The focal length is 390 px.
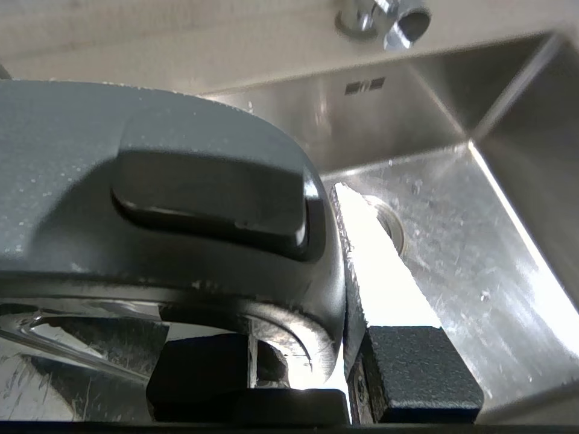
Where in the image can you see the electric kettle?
[49, 180]

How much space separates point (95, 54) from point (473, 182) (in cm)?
55.2

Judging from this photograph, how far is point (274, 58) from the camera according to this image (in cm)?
41.5

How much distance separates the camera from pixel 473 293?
0.570 m

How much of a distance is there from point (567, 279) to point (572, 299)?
30 mm

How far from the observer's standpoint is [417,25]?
411 mm

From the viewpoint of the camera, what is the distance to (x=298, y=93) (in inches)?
17.22

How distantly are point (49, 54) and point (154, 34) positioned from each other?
0.108m

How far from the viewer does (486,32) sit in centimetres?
46.8

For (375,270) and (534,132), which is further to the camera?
(534,132)

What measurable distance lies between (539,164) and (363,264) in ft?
1.873

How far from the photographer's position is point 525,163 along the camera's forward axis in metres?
0.575

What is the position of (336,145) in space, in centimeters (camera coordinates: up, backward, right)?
(10.0, -55.6, 6.4)

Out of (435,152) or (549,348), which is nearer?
(549,348)

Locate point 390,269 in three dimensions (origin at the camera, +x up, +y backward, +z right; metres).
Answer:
(-0.012, -0.089, 0.022)

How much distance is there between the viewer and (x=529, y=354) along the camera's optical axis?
53.9cm

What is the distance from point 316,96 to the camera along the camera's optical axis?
45.0 centimetres

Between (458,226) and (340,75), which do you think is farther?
(458,226)
